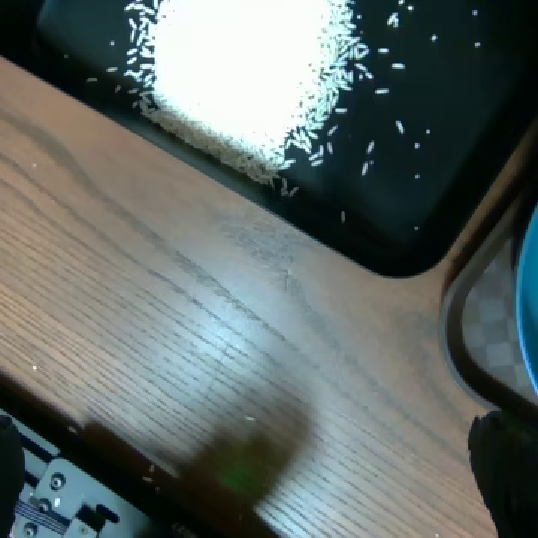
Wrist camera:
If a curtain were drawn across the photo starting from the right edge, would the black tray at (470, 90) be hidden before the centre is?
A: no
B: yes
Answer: B: yes
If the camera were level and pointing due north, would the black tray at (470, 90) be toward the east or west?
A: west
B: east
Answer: B: east
